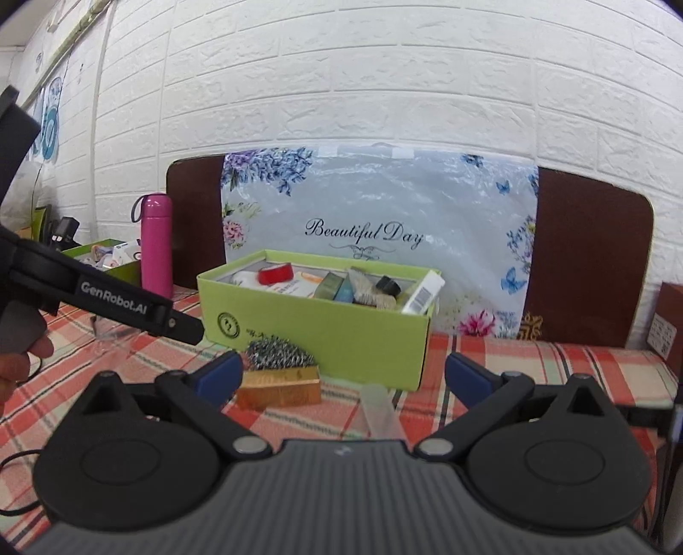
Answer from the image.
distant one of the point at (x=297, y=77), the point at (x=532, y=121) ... the point at (x=297, y=77)
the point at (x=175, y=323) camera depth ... 17 centimeters
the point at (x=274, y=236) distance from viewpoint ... 49 centimeters
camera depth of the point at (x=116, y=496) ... 3 centimeters
